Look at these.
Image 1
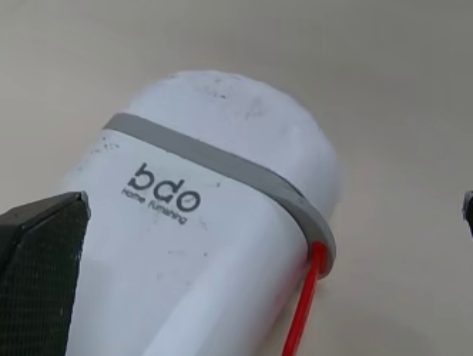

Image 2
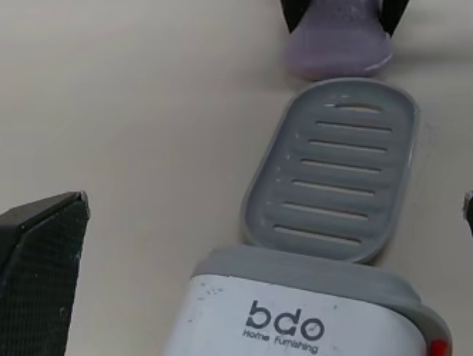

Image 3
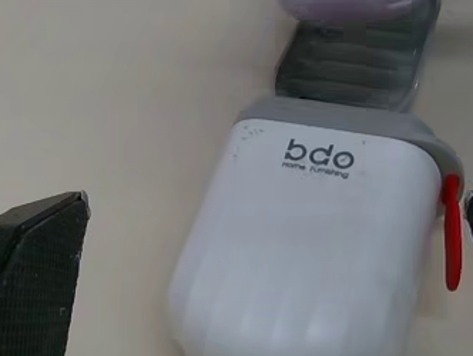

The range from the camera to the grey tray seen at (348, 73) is 0.201 m.
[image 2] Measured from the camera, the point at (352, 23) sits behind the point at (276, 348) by 0.124 m.
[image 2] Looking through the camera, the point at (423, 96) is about 0.230 m away.
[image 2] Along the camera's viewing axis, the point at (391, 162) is 0.202 m out.
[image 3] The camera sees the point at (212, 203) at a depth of 0.152 m.
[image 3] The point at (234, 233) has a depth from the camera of 0.142 m.
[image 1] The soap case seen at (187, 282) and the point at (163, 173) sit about 0.029 m from each other.
